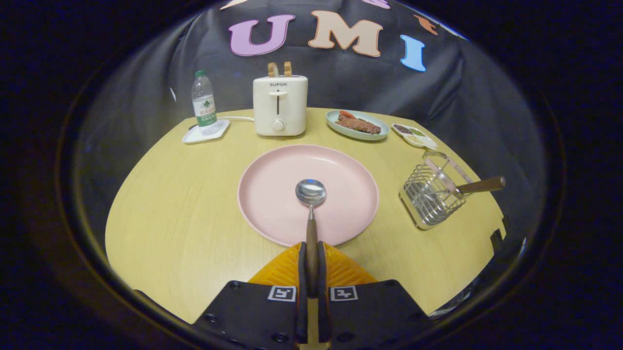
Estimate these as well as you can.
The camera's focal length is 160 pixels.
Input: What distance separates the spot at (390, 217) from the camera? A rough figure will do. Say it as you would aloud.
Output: twenty-three centimetres
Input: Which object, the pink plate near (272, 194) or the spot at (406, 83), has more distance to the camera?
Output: the spot at (406, 83)
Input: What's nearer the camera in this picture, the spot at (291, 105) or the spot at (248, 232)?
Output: the spot at (248, 232)
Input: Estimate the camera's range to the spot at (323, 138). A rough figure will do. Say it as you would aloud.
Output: thirty-nine centimetres
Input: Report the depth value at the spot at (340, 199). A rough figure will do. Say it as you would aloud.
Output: twenty-four centimetres
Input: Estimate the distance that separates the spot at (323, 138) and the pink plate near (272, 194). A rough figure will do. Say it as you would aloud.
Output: twenty-four centimetres
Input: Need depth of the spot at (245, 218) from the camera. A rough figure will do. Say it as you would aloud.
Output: eighteen centimetres
